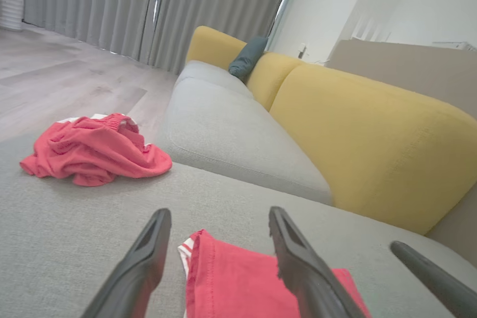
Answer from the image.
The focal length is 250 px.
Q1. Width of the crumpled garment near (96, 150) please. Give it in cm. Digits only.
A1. 9.0

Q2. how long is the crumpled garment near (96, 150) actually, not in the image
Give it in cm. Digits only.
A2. 18.0

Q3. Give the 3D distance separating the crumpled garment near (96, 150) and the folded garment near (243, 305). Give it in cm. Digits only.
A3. 25.1

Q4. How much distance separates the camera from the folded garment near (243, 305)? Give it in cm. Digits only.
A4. 21.8

